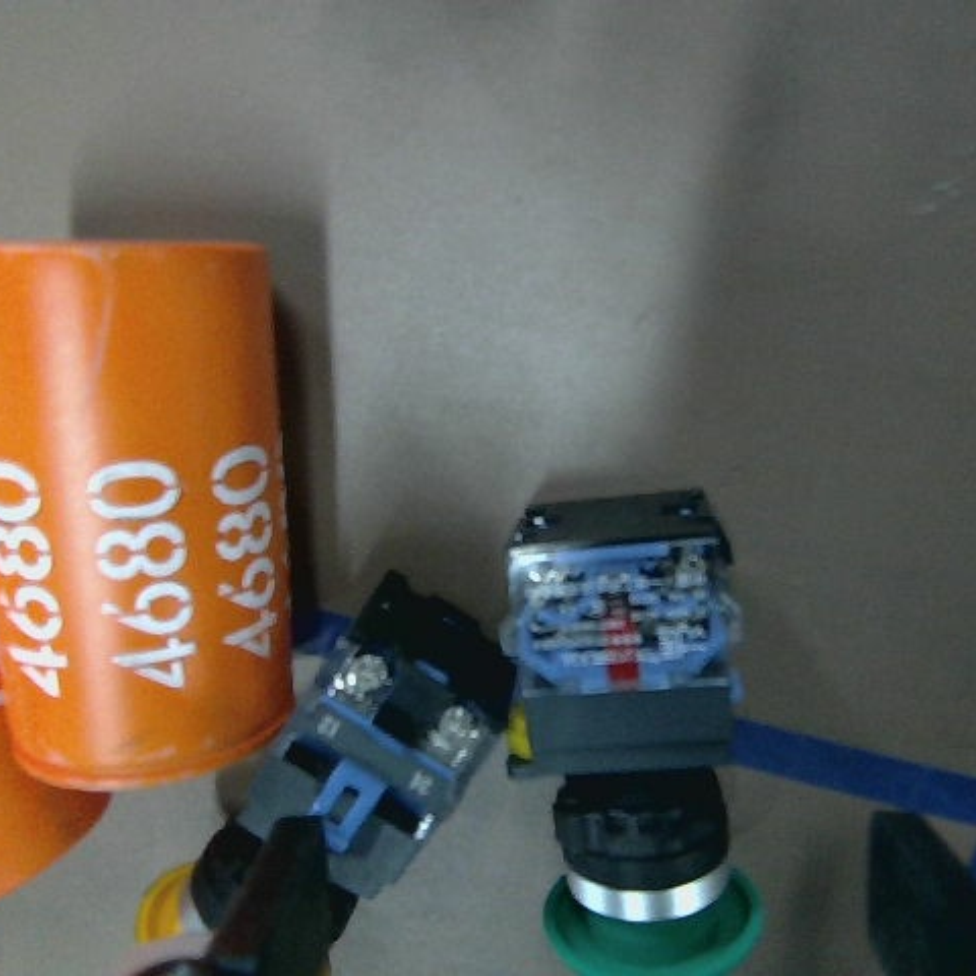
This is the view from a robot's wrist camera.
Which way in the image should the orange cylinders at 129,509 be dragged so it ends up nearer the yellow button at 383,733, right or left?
Right

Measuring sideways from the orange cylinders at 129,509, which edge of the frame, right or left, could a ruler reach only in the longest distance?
Right

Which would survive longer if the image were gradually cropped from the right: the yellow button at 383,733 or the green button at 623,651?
The yellow button

